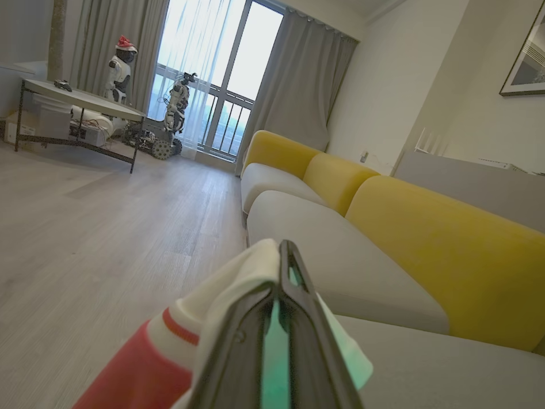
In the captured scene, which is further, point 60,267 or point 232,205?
point 232,205

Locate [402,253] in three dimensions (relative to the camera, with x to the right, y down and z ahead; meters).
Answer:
(0.576, 0.219, 1.266)

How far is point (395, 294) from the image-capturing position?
883mm

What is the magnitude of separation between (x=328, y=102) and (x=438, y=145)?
1.948m

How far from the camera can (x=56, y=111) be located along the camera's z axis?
201.5cm

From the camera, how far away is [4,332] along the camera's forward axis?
70.9 centimetres

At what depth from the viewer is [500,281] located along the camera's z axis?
83.2 centimetres

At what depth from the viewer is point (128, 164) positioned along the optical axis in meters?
2.505

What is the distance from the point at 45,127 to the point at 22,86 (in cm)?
30.6

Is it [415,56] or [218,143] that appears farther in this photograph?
[218,143]

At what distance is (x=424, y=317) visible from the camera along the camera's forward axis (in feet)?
2.762

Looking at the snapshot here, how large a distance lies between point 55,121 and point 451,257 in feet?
8.376

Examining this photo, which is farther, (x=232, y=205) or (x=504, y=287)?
(x=232, y=205)

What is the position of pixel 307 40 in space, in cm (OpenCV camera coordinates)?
(43.7, -203.0, 353.5)

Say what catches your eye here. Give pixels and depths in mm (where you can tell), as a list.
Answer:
- dark-legged table [79, 100]: 1790 mm
- white wall [401, 83]: 2359 mm
- tall bright window [206, 77]
- pale wood floor [50, 227]: 1217 mm

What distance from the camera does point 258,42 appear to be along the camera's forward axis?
12.001 ft

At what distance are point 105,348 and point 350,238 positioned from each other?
97.3 cm

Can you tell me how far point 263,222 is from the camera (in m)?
1.350
